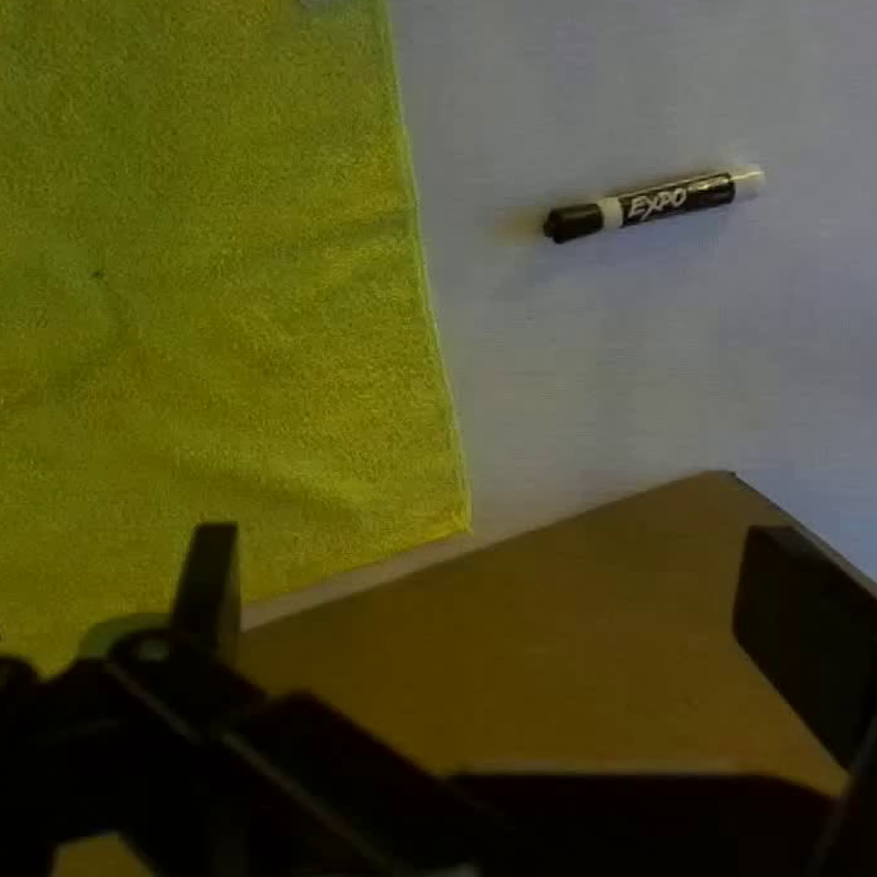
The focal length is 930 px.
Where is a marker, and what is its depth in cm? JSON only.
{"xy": [714, 188], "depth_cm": 49.9}
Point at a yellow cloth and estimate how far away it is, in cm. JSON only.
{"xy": [42, 173], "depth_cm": 42.5}
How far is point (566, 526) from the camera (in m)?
0.57
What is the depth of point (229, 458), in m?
0.51
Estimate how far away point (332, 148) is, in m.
0.45
